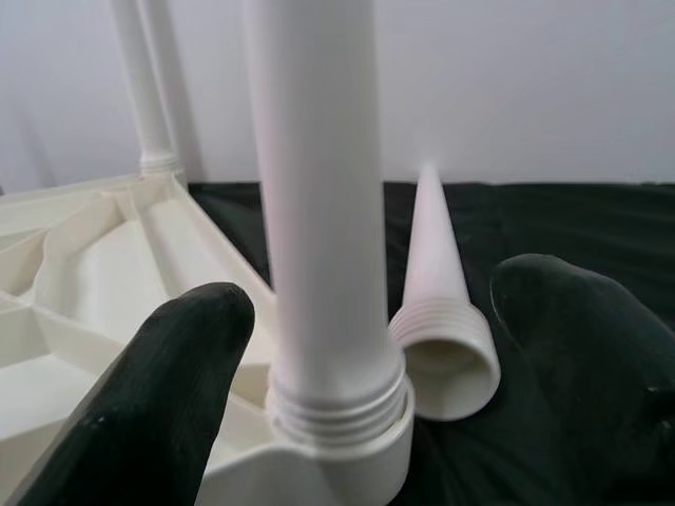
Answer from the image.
Say the depth of the upright leg seen at (317, 212). Tell me briefly. Close to 11.9 cm.
Work out how far the corner socket seen at (338, 439) is from the camera's viewpoint. Tell me briefly. That's 13.3 cm.
point (47, 344) vs point (249, 24), which is further away
Tell me briefly. Point (47, 344), by depth.
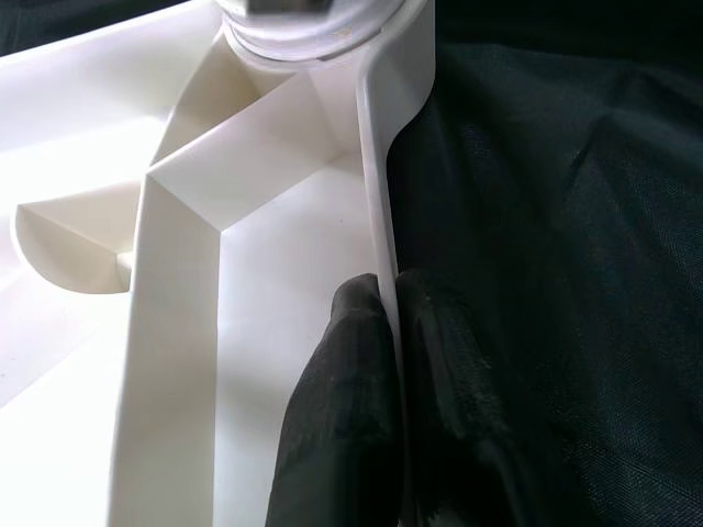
Say the depth of the white upturned tabletop seen at (276, 242). Tell me briefly. Close to 14.7 cm.
Work out how far point (324, 225) is from the camera's viewpoint. Tell me briefly. That's 14.4 cm.
point (342, 62) vs point (378, 243), which is further away
Tell me briefly. Point (342, 62), by depth.
